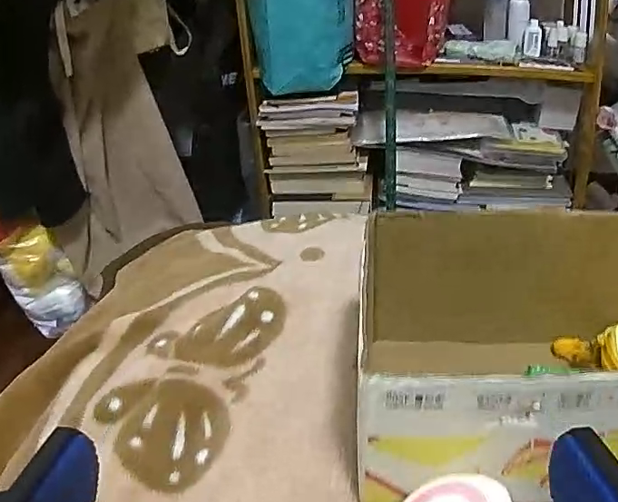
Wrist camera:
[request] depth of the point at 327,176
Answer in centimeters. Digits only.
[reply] 112.4
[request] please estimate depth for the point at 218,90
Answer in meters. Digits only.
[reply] 1.121
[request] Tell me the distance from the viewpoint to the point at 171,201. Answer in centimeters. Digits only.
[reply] 109.6
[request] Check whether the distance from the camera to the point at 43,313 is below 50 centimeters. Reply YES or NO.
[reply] NO
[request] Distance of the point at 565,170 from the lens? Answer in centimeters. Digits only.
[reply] 110.6
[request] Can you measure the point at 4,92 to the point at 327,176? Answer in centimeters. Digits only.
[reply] 64.0
